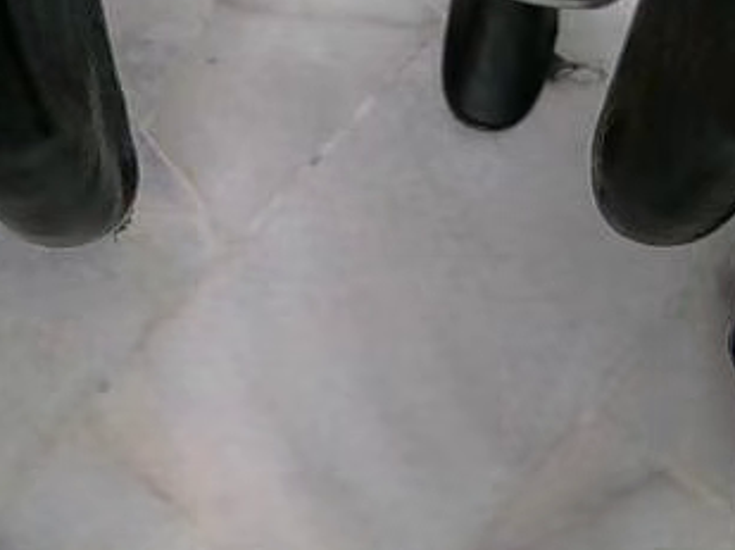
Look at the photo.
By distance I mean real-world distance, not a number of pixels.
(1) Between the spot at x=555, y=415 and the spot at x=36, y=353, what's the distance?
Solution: Around 0.350 meters.
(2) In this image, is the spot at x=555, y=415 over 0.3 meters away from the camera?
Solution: Yes.
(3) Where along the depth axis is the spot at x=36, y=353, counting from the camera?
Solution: Around 0.637 meters.
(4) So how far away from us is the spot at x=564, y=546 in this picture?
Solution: Around 0.635 meters.
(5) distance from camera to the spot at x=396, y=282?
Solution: Around 0.634 meters.
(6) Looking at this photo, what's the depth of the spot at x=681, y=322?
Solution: Around 0.628 meters.
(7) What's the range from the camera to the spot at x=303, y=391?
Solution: Around 0.635 meters.
